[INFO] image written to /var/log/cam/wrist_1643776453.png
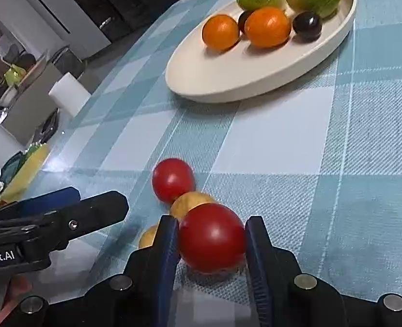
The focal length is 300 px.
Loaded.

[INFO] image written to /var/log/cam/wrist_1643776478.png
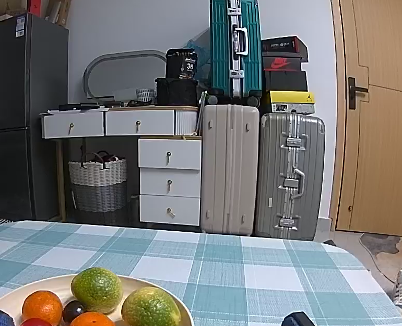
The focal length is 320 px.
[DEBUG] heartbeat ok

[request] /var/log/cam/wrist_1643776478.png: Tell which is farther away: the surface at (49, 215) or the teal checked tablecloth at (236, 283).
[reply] Comparing how far the surface at (49, 215) and the teal checked tablecloth at (236, 283) are from the camera, the farther is the surface at (49, 215).
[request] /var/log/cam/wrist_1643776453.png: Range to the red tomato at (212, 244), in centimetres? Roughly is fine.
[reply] The distance from the camera to the red tomato at (212, 244) comes out to 12 cm.
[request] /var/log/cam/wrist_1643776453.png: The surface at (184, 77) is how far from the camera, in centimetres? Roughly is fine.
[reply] The depth of the surface at (184, 77) is 30 cm.
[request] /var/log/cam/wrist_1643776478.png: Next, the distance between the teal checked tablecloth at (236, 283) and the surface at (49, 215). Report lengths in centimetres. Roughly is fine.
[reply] The segment joining the teal checked tablecloth at (236, 283) and the surface at (49, 215) has a length of 193 cm.
